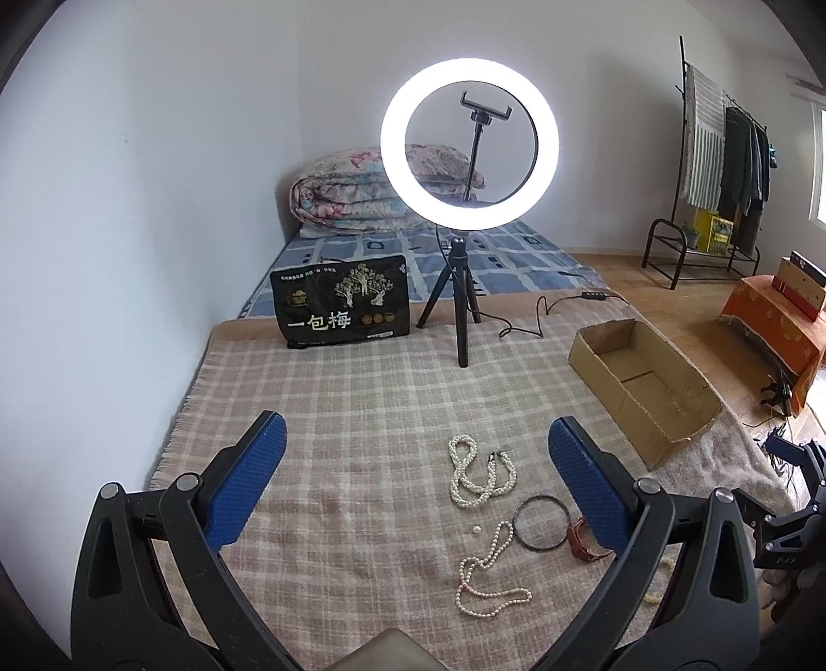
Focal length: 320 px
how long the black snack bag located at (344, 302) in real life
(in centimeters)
Looks like 23.8 cm.

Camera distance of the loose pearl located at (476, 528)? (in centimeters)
Its depth is about 28.1 cm.

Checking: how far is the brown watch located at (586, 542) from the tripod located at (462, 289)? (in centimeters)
They're about 40.6 cm apart.

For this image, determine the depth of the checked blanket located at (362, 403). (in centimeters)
Around 44.5 cm.

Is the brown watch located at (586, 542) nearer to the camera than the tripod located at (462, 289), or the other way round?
the brown watch

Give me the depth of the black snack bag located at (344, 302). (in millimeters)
About 538 mm.

